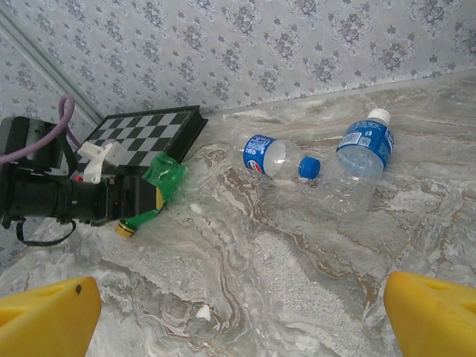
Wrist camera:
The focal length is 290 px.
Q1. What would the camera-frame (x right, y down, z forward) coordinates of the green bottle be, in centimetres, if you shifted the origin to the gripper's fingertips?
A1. (-12.8, -4.3, 41.5)

